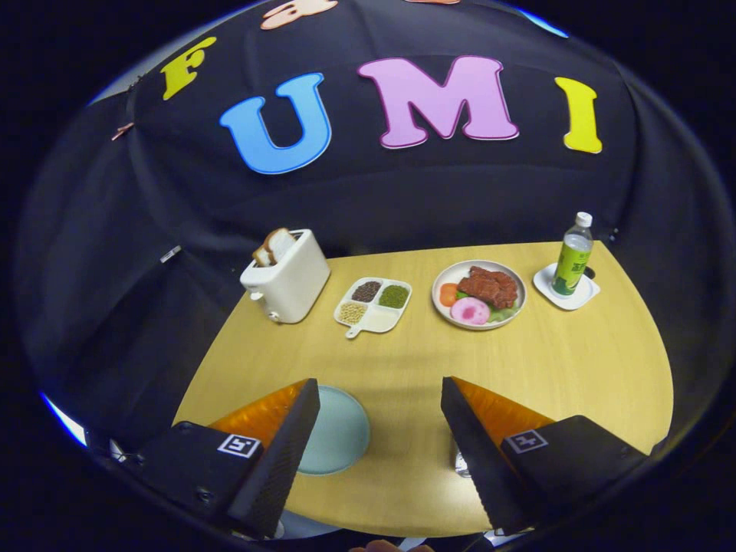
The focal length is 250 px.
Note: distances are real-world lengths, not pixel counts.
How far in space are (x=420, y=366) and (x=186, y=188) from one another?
3.275 ft

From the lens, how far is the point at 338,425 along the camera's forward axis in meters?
0.352

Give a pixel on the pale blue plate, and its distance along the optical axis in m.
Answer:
[338,432], 0.339 m

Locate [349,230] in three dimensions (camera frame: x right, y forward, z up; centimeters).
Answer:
(-6.0, 77.4, 16.4)

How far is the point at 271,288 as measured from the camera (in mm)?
524

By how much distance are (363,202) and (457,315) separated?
1.448 feet

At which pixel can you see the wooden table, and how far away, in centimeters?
(574, 360), 31.2 centimeters

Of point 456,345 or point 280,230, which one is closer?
point 456,345

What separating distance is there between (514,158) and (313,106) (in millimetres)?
545

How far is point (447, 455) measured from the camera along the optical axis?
26.7 cm

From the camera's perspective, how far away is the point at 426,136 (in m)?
0.522

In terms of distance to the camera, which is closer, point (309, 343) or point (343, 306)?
point (309, 343)

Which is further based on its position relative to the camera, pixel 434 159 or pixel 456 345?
pixel 434 159

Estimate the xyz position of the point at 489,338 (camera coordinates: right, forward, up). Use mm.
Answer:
(229, 423, -135)

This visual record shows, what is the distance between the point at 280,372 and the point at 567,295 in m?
0.652

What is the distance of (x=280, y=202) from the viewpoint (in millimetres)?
726

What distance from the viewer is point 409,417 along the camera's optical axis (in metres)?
0.342

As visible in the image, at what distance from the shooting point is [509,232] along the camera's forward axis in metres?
0.689

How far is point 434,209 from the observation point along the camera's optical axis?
26.80 inches
